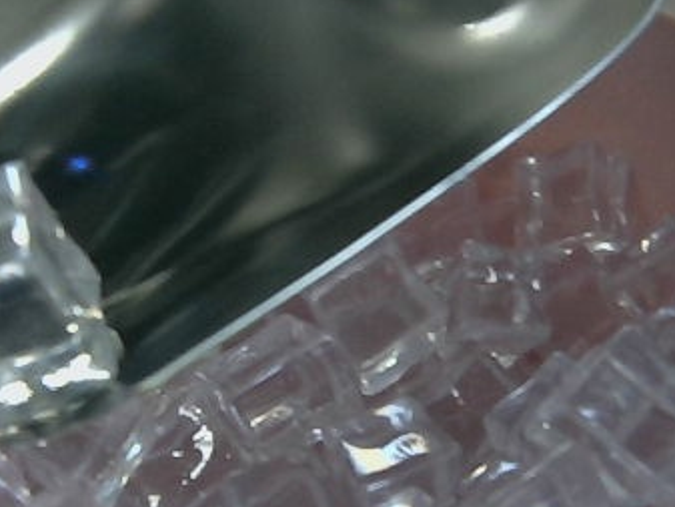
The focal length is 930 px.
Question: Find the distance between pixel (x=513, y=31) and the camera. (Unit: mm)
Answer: About 154 mm.

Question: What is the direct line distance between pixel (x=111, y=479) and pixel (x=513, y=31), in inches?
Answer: Close to 4.5 in.

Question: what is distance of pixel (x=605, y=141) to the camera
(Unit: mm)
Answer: The camera is 234 mm from pixel (x=605, y=141).

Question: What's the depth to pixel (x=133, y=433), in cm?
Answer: The camera is 19.3 cm from pixel (x=133, y=433).

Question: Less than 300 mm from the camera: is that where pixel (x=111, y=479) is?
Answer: Yep

